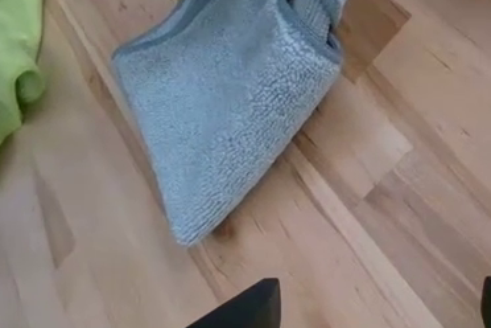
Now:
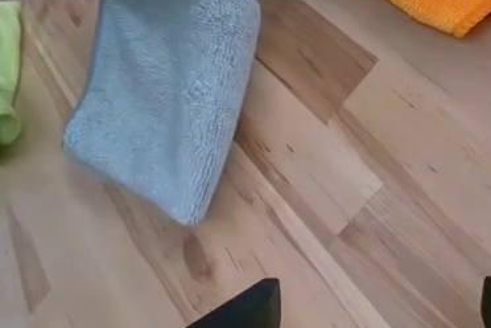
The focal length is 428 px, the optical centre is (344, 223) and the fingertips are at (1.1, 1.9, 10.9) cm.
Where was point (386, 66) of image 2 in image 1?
[419, 23]
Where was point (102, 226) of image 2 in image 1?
[125, 184]
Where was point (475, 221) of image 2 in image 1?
out of view
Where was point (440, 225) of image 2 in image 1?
[470, 190]
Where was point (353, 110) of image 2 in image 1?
[382, 69]
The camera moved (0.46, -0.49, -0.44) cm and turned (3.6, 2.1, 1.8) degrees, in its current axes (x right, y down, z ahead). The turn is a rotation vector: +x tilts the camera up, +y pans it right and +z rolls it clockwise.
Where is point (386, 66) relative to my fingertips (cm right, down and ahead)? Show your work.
Match in image 1: (419, 23)
Lens distortion: small, but the shift is too small to rely on once the turn is undone
Depth ≈ 21.9 cm
Right of the camera = (x - centre x) · depth / focal length = (386 - 344) · 21.9 / 428 = 2.1 cm
Down from the camera = (y - centre y) · depth / focal length = (66 - 223) · 21.9 / 428 = -8.0 cm
From the fingertips = (right, down, depth) - fingertips = (2.1, -8.0, 21.9) - (1.1, 1.9, 10.9) = (1.0, -9.9, 11.0) cm
Would the fingertips close on that exact spot? no
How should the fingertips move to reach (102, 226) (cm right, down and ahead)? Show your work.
Match in image 1: (125, 184)
Lens distortion: small
Without the rotation = (125, 184) rotated by (-3.6, -2.1, -1.8) degrees = (105, 218)
Disparity in y = 218 - 226 = -8 px, too small to triangulate
Depth ≈ 30.0 cm
Right of the camera ≈ -17.2 cm
Down from the camera ≈ 0.2 cm
From the fingertips = (right, down, depth) - fingertips = (-17.2, 0.2, 30.0) - (1.1, 1.9, 10.9) = (-18.3, -1.7, 19.1) cm
Would the fingertips close on that exact spot? no
